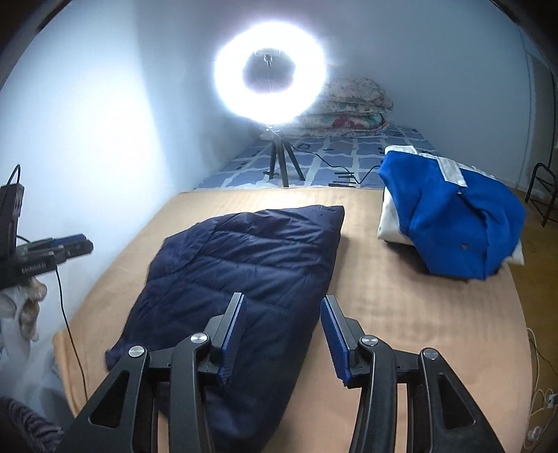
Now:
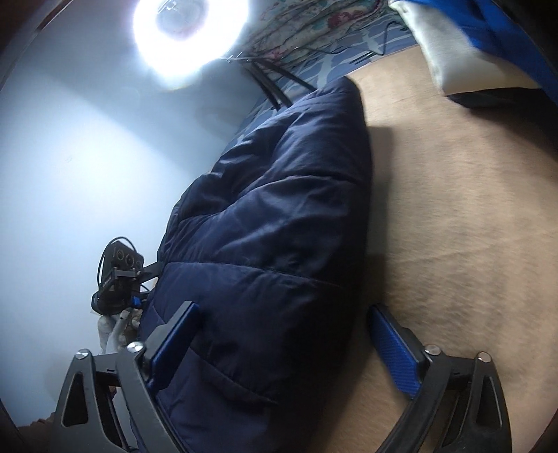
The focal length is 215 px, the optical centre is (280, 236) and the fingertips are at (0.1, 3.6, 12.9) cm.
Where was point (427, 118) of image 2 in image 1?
[366, 241]
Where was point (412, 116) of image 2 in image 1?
[360, 236]
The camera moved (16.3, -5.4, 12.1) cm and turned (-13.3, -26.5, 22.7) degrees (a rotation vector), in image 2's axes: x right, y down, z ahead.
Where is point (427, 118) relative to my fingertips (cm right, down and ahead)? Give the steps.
Match in image 1: (366, 241)
Lens distortion: too large to triangulate
Estimated depth ≈ 14.4 cm
Right of the camera ≈ 13.8 cm
Down from the camera ≈ -11.1 cm
Offset = (right, down, depth) − fingertips = (13.8, -11.1, 14.4) − (0.1, 3.6, 12.9) = (13.7, -14.7, 1.5) cm
Between the fingers? no
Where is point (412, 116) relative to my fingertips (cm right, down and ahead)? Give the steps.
Match in image 1: (360, 236)
Lens distortion: too large to triangulate
Estimated depth ≈ 16.1 cm
Right of the camera ≈ 13.3 cm
Down from the camera ≈ -12.2 cm
Offset = (right, down, depth) − fingertips = (13.3, -12.2, 16.1) − (0.1, 3.6, 12.9) = (13.2, -15.8, 3.2) cm
Between the fingers? no
